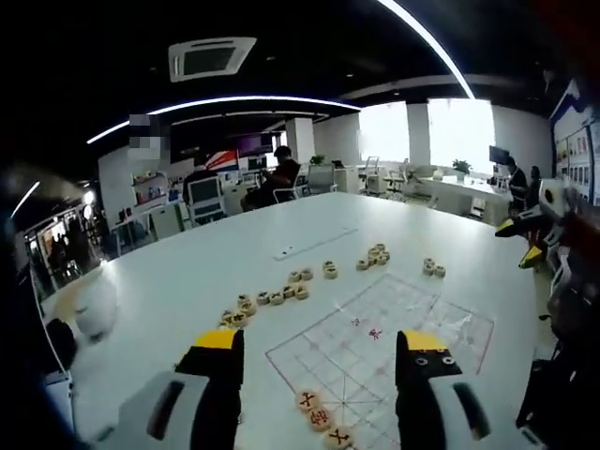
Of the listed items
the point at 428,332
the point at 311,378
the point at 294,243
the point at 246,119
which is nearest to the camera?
the point at 311,378

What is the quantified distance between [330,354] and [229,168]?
20.385ft

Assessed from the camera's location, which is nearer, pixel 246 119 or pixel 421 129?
pixel 421 129

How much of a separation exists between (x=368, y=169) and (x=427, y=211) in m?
4.075

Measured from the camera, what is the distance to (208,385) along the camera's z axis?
0.170 feet

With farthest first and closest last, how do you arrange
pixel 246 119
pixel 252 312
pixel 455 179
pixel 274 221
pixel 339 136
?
pixel 339 136 → pixel 246 119 → pixel 455 179 → pixel 274 221 → pixel 252 312

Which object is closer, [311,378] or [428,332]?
[311,378]

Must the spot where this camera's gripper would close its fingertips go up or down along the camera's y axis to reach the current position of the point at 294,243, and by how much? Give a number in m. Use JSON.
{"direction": "up", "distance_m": 0.051}

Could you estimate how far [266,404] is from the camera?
16.7 centimetres

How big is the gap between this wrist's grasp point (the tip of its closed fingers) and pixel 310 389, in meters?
0.137

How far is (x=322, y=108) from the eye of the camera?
4.970 metres

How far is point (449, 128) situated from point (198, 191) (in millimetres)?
4923

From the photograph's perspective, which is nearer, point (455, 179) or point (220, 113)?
point (455, 179)

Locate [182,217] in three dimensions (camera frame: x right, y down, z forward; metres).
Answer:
(-2.026, -0.390, 2.524)

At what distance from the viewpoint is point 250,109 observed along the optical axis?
406.1cm

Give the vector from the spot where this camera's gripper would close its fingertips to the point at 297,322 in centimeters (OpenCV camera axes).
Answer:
(-2.4, 7.4, 17.1)

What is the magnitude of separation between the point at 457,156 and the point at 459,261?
14.341 ft

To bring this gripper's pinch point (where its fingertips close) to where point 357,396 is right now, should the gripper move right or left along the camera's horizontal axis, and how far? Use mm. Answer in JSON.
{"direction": "right", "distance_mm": 52}

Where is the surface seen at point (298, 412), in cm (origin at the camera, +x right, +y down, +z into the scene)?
(-1.8, 18.6, 15.9)

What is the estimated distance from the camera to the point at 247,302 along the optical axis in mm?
327

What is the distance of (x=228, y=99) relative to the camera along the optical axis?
9.252 feet

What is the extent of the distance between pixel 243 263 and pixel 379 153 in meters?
5.296

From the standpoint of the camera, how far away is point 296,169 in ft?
8.081

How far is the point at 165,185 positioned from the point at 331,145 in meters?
4.989

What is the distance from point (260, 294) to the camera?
0.349m

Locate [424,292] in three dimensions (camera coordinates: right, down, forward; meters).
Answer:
(0.204, 0.092, 0.320)

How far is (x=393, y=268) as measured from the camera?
1.338 ft
